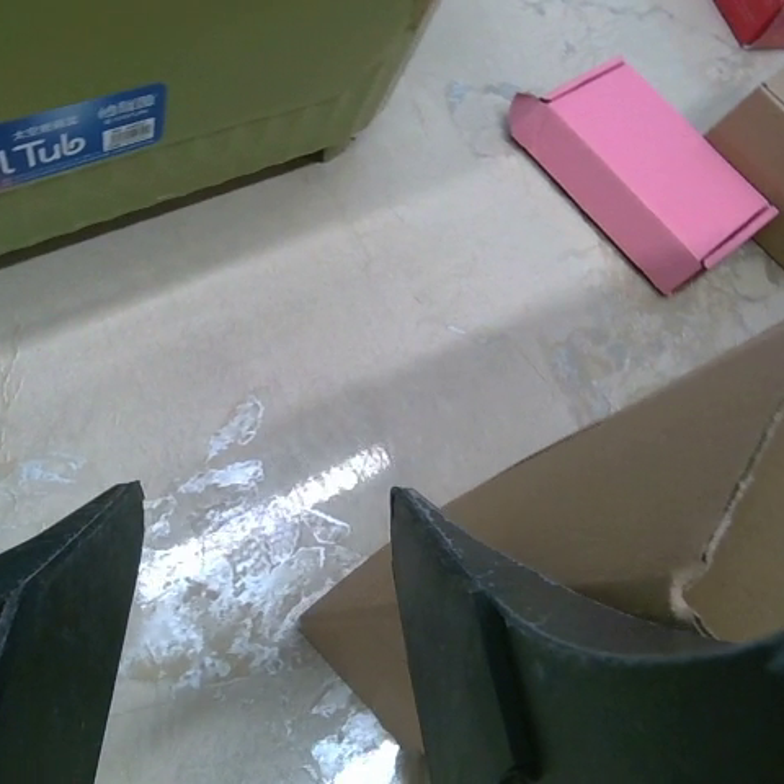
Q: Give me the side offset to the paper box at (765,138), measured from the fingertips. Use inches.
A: 10.4 to the right
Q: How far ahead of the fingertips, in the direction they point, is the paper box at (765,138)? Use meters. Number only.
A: 0.253
